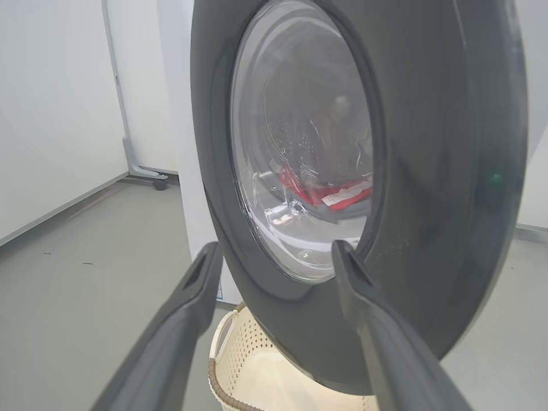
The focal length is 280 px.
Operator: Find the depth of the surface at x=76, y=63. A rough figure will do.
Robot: Approx. 77 cm.
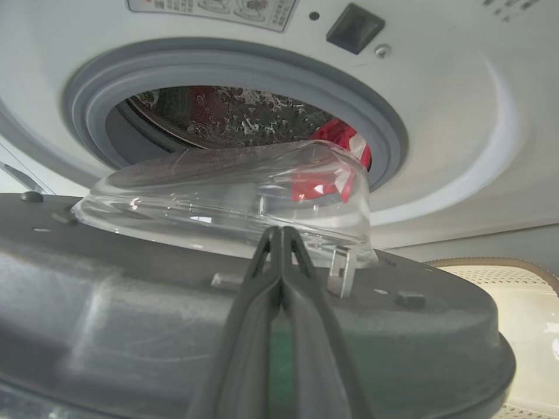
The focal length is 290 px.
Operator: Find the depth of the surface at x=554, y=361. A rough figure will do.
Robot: Approx. 35 cm.
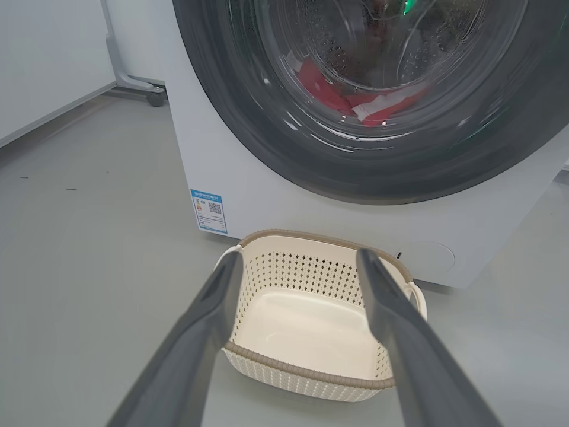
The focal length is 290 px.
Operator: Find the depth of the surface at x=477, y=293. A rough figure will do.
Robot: Approx. 53 cm.
